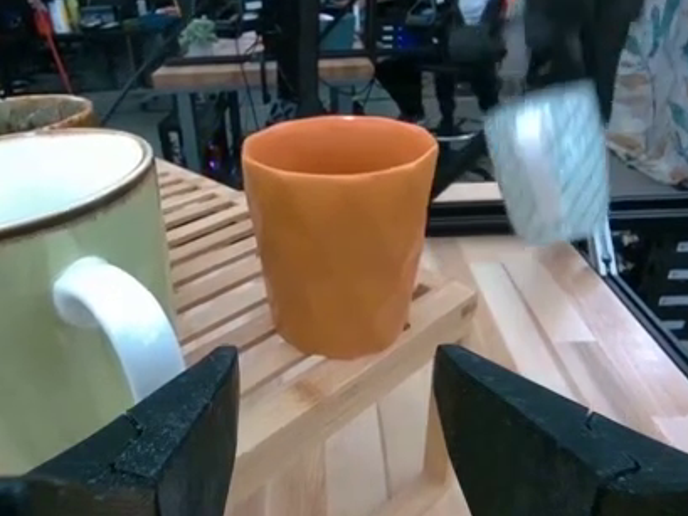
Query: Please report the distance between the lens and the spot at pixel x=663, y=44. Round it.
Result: 150 inches
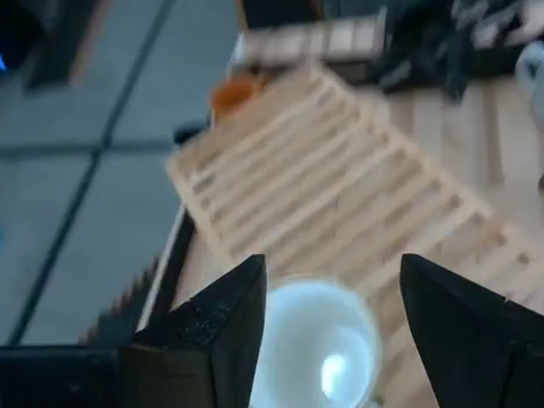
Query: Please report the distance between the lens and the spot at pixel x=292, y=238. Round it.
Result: 18 inches
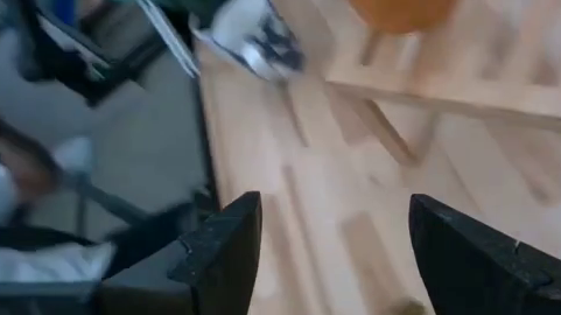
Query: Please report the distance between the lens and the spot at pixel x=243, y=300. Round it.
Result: 3 inches
